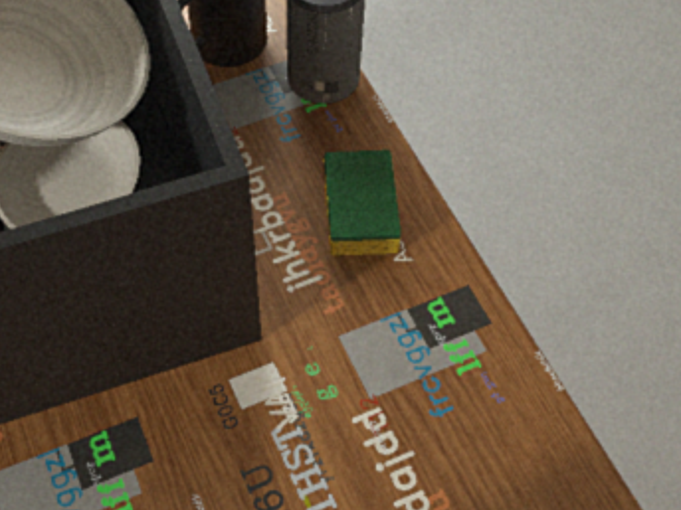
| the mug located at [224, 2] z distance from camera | 32.8 inches. |
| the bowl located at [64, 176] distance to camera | 27.1 inches. |
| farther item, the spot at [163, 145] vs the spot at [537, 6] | The spot at [537, 6]. |
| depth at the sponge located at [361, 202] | 31.4 inches. |
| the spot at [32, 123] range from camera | 26.0 inches. |
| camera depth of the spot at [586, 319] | 60.4 inches. |
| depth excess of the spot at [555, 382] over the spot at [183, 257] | 5.2 inches. |
